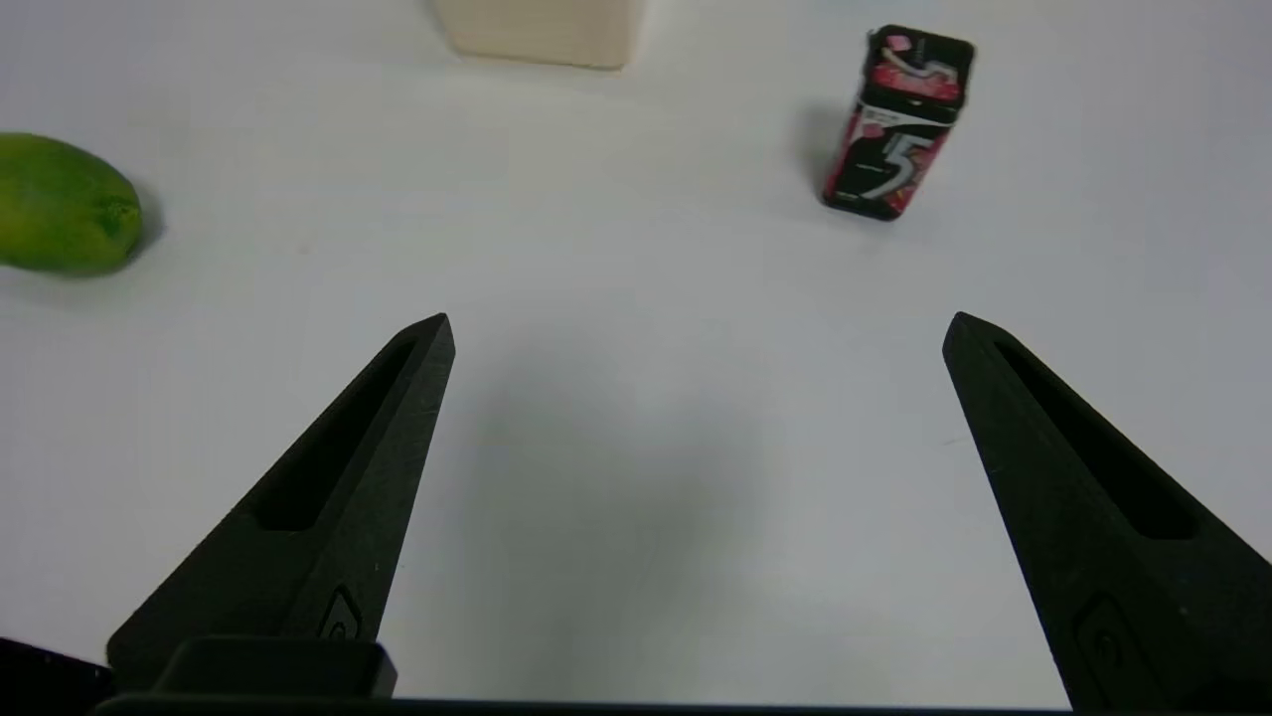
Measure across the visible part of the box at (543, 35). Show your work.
Actual size ~ 11.3 cm
Edge pixels: (442, 35), (636, 35)
Apparent size = 636 - 442 = 194 px
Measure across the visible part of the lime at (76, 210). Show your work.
Actual size ~ 5.9 cm
Edge pixels: (76, 147), (76, 276)
Apparent size = 276 - 147 = 129 px
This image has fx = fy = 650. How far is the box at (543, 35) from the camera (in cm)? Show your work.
Depth = focal length * actual size / apparent size = 650 * 11.3 / 194 = 37.9 cm
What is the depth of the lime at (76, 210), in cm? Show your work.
Depth = focal length * actual size / apparent size = 650 * 5.9 / 129 = 29.7 cm
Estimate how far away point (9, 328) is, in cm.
31.3
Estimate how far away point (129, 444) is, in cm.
29.1
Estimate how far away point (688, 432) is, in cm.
29.0
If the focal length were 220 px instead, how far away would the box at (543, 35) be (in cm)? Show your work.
Depth = focal length * actual size / apparent size = 220 * 11.3 / 194 = 12.8 cm
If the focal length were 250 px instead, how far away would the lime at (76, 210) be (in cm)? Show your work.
Depth = focal length * actual size / apparent size = 250 * 5.9 / 129 = 11.4 cm
